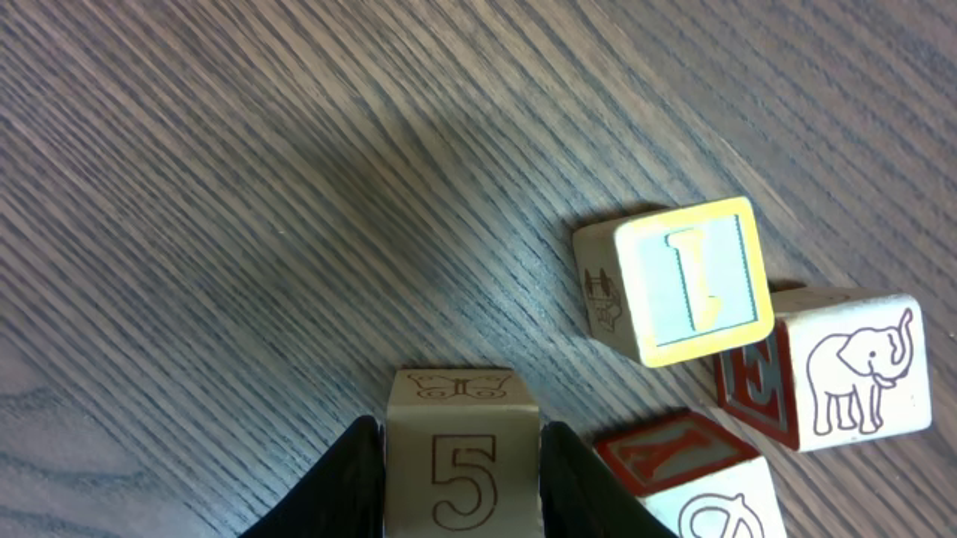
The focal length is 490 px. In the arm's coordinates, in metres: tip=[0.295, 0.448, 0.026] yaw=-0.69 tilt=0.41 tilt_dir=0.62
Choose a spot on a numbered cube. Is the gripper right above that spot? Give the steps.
Numbered cube: pixel (669, 262)
Going straight down, the gripper lands at: (473, 445)
Gap right in the picture ≈ 0.040 m
Gap up in the picture ≈ 0.035 m
Picture right, in the arm's axes = (cos(yaw), sin(yaw)) = (cos(-0.69), sin(-0.69)) = (0.771, -0.637)
Picture up, in the arm's axes = (-sin(yaw), cos(yaw)) = (0.637, 0.771)
Move = gap right · picture right + gap up · picture up = 0.040 · (0.771, -0.637) + 0.035 · (0.637, 0.771) = (0.053, 0.002) m
Target = tip + move = (0.295, 0.448) + (0.053, 0.002) = (0.348, 0.450) m
Distance to move = √(0.053² + 0.002²) = 0.053 m
Lined up (within 0.02 m)? 0.053 ≥ 0.02, so no
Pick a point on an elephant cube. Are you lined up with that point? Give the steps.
Elephant cube: pixel (826, 386)
Going straight down, the gripper lands at: (473, 445)
Gap right in the picture ≈ 0.073 m
Gap up in the picture ≈ 0.010 m
Picture right, in the arm's axes = (cos(yaw), sin(yaw)) = (cos(-0.69), sin(-0.69)) = (0.771, -0.637)
Picture up, in the arm's axes = (-sin(yaw), cos(yaw)) = (0.637, 0.771)
Move = gap right · picture right + gap up · picture up = 0.073 · (0.771, -0.637) + 0.010 · (0.637, 0.771) = (0.063, -0.039) m
Target = tip + move = (0.295, 0.448) + (0.063, -0.039) = (0.358, 0.409) m
Distance to move = √(0.063² + (-0.039)²) = 0.074 m
Lined up (within 0.02 m)? 0.074 ≥ 0.02, so no
